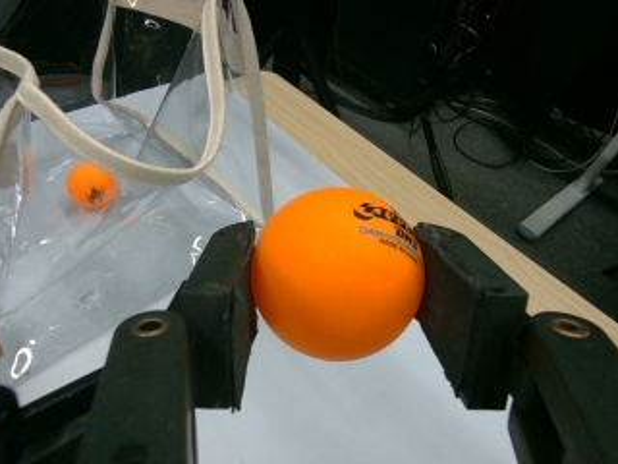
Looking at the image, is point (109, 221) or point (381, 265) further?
point (109, 221)

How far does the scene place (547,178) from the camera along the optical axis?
154.3 centimetres

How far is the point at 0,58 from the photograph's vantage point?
20.3 centimetres

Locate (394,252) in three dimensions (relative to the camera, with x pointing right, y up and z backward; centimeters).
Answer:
(1.7, -0.4, -8.4)

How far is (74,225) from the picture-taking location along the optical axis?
36.0cm

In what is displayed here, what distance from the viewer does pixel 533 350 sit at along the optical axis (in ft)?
0.217

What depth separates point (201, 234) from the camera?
1.216 ft

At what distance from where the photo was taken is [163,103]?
0.862 feet

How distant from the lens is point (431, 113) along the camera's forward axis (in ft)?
5.715

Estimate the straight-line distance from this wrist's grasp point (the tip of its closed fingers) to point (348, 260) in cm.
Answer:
3.2

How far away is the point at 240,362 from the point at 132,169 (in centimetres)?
12.3

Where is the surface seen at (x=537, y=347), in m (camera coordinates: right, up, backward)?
(0.035, -0.018, -0.065)

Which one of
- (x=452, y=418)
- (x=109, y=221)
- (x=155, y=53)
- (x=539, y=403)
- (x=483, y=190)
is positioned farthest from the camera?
(x=483, y=190)

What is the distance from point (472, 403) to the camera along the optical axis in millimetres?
77

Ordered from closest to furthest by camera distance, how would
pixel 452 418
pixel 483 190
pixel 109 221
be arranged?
pixel 452 418, pixel 109 221, pixel 483 190

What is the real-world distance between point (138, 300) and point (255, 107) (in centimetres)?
17.1

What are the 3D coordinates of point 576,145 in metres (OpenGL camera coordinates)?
(1.061, 0.342, -1.678)

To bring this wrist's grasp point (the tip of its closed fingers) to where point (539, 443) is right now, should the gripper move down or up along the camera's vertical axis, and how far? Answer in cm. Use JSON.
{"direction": "down", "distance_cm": 2.6}

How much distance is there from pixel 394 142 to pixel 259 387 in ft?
4.644

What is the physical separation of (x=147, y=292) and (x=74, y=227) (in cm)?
9.8

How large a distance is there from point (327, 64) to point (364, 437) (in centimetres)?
160.4

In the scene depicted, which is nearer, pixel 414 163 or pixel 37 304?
pixel 37 304

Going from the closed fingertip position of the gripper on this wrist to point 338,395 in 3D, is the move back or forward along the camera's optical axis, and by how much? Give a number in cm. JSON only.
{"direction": "forward", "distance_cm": 18.1}

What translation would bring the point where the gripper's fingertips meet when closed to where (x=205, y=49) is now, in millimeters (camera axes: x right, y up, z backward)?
(-61, 103, -107)

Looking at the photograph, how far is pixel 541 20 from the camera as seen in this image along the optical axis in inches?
56.38

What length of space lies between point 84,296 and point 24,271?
5.5 centimetres

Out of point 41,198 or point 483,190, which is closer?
point 41,198
